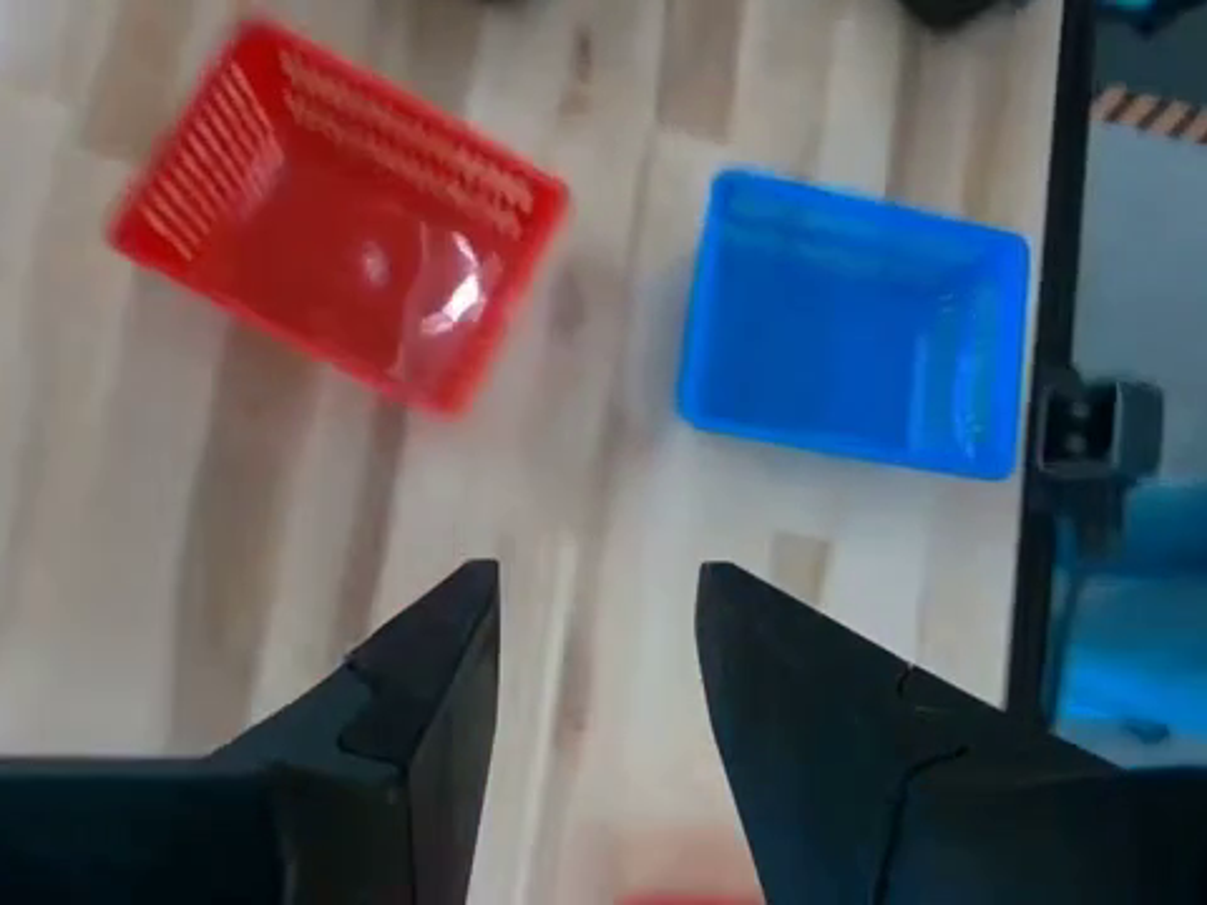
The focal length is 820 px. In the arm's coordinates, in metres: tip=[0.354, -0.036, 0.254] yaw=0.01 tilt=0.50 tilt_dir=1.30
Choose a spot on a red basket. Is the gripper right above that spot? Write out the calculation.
Red basket: at (328, 209)
Spot straight below the gripper: (475, 577)
Offset right in the picture ≈ -0.071 m
Offset up in the picture ≈ 0.172 m
Picture right, in the arm's axes = (cos(yaw), sin(yaw)) = (cos(0.01), sin(0.01)) = (1.000, 0.010)
Picture up, in the arm's axes = (-sin(yaw), cos(yaw)) = (-0.010, 1.000)
Move = offset right × picture right + offset up × picture up = -0.071 × (1.000, 0.010) + 0.172 × (-0.010, 1.000) = (-0.073, 0.171) m
Goal = tip + move = (0.354, -0.036) + (-0.073, 0.171) = (0.281, 0.135) m
Length of the move = √((-0.073)² + 0.171²) = 0.186 m
Lined up (within 0.02 m)? 0.186 ≥ 0.02, so no
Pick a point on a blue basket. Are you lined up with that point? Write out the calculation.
Blue basket: at (853, 335)
Spot straight below the gripper: (475, 577)
Offset right in the picture ≈ 0.194 m
Offset up in the picture ≈ 0.123 m
Picture right, in the arm's axes = (cos(yaw), sin(yaw)) = (cos(0.01), sin(0.01)) = (1.000, 0.010)
Picture up, in the arm's axes = (-sin(yaw), cos(yaw)) = (-0.010, 1.000)
Move = offset right × picture right + offset up × picture up = 0.194 × (1.000, 0.010) + 0.123 × (-0.010, 1.000) = (0.193, 0.125) m
Goal = tip + move = (0.354, -0.036) + (0.193, 0.125) = (0.547, 0.089) m
Length of the move = √(0.193² + 0.125²) = 0.230 m
Lined up (within 0.02 m)? 0.230 ≥ 0.02, so no
